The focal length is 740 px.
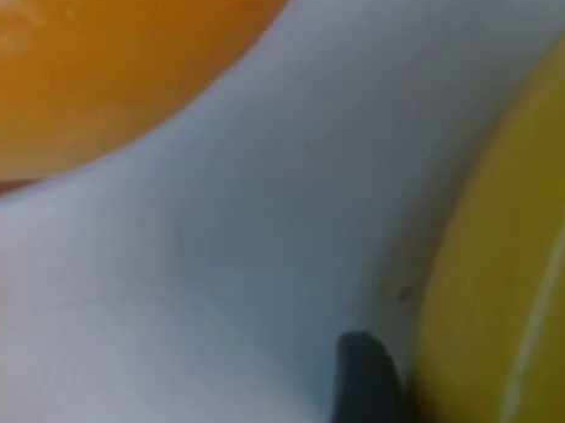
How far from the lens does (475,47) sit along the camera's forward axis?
140 mm

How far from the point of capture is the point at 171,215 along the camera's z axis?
14.1 cm

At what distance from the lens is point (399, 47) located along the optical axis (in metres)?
0.141

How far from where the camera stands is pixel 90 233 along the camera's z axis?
0.465ft

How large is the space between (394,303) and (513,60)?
4.9 cm

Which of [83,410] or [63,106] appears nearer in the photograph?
[63,106]

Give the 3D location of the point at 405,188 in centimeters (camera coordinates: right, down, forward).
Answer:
(2.2, -0.4, 13.7)

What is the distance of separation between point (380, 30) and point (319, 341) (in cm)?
5.9

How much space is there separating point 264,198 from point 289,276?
15 millimetres

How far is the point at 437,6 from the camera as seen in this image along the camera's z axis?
14.2cm

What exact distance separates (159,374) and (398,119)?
0.065 meters

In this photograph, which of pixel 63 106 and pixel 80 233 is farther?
pixel 80 233

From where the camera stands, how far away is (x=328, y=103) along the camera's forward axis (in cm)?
14.0

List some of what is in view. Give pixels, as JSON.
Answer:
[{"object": "banana", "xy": [539, 312]}]

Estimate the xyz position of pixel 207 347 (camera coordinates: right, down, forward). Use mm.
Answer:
(-14, 26, 140)

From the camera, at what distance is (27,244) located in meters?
0.140

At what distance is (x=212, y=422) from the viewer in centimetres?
13.9
